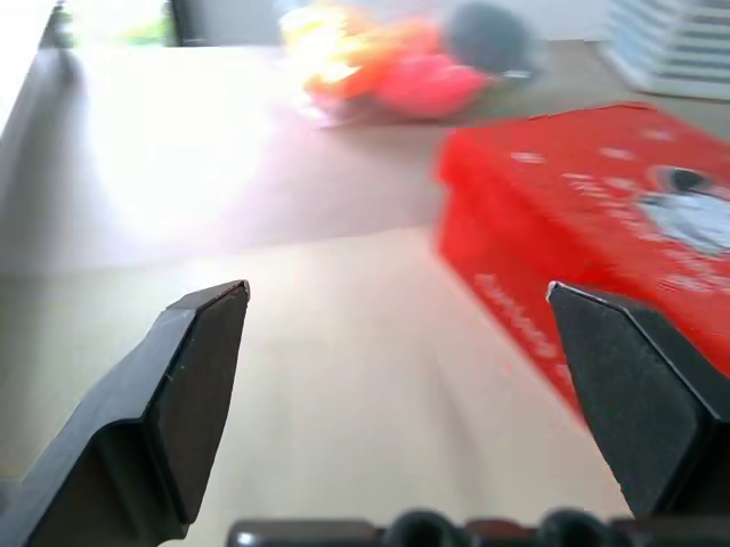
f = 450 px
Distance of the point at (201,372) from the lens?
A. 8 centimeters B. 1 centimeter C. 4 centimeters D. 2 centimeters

A

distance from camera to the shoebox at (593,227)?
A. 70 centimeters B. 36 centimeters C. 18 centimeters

C

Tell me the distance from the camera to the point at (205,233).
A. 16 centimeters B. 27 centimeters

B

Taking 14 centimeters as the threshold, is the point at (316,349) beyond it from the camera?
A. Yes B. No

A

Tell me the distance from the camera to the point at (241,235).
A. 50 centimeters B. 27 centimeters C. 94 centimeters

B

